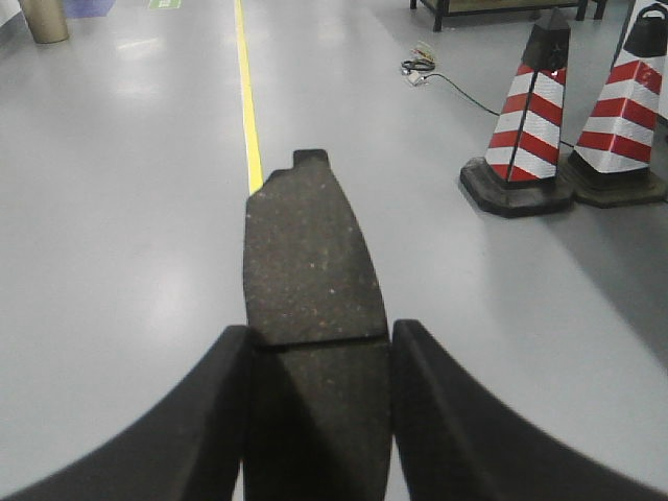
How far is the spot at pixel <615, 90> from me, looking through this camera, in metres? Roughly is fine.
1.80m.
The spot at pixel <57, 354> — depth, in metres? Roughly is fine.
1.42m.
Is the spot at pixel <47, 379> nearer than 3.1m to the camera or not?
Yep.
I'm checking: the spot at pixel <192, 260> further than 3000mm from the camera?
Nope.
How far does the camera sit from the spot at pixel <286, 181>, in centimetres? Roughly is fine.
17cm.
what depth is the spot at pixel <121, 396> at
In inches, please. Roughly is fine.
51in.
